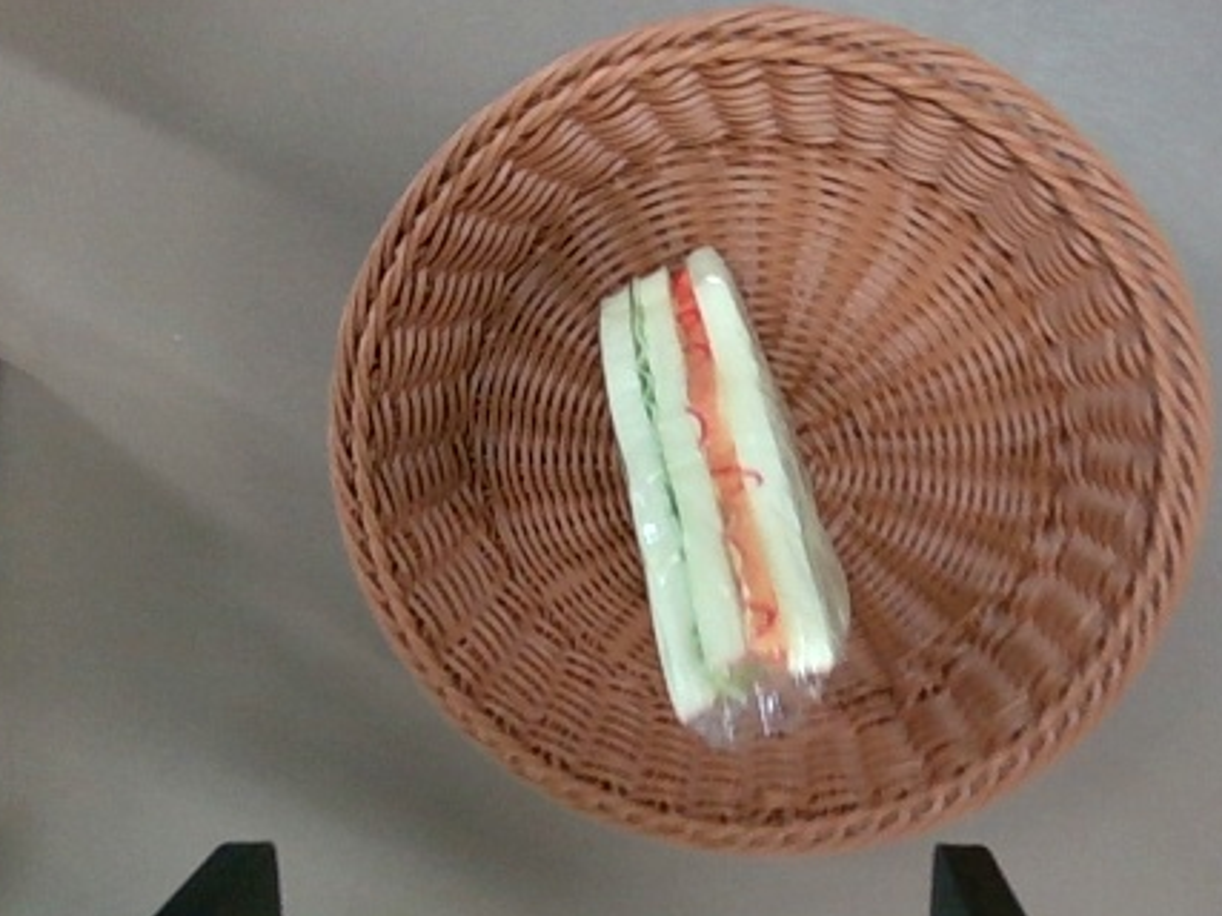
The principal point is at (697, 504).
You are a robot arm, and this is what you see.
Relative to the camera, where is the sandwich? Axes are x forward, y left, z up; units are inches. 13.1, -0.3, 0.0
